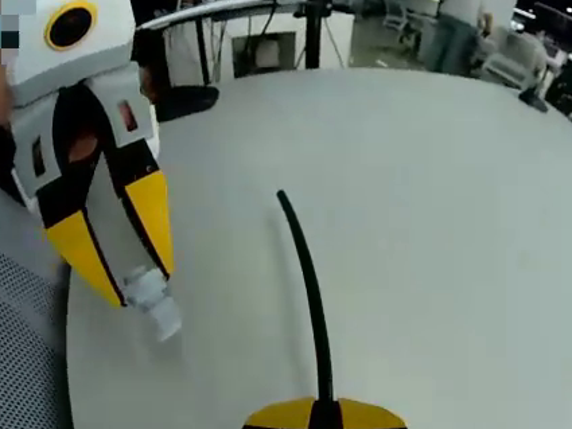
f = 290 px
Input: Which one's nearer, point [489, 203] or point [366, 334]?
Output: Point [366, 334]
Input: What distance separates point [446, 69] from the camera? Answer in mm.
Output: Roughly 2574 mm
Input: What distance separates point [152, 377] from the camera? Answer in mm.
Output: Roughly 128 mm
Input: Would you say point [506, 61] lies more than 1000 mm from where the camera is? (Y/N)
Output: Y
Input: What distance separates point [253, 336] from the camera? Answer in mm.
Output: Roughly 146 mm
